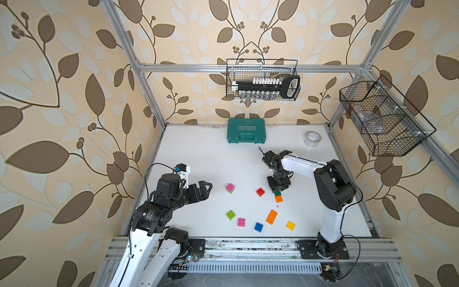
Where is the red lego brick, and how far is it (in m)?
(260, 192), 0.904 m
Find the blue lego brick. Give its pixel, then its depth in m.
(258, 226), 0.802 m
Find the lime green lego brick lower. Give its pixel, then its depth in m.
(230, 215), 0.837 m
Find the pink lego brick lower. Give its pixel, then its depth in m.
(241, 222), 0.815 m
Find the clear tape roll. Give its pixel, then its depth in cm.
(311, 138), 114.3 cm
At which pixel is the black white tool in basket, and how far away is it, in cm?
(287, 86), 84.9 cm
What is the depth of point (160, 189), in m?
0.51
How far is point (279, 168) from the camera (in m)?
0.73
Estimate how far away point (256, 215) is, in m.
0.84
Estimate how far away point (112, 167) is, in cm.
78.1
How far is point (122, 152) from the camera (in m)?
0.84
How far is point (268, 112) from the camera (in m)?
1.18
